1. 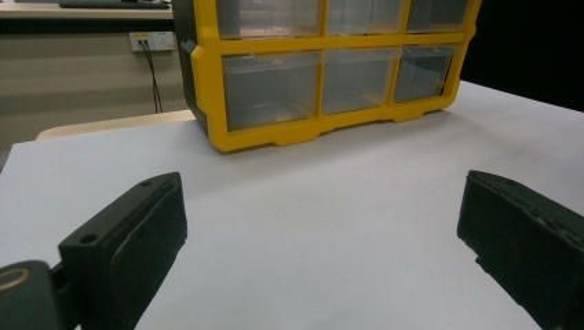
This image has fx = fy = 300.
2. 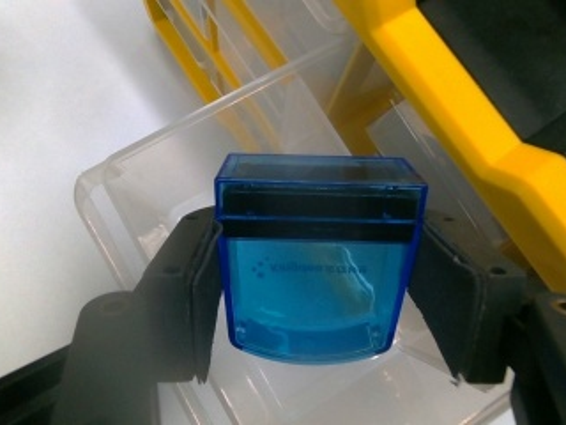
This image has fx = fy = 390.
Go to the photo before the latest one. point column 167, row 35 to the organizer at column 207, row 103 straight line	1.342 m
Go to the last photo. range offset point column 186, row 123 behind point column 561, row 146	0.022 m
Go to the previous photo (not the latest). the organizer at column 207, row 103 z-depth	0.296 m
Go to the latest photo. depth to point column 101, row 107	0.415 m
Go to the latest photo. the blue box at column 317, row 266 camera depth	0.087 m
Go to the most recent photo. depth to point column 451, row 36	0.112 m
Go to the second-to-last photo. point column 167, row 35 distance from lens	1.407 m
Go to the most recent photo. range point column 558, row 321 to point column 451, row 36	0.085 m
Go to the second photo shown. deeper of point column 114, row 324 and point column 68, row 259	point column 68, row 259
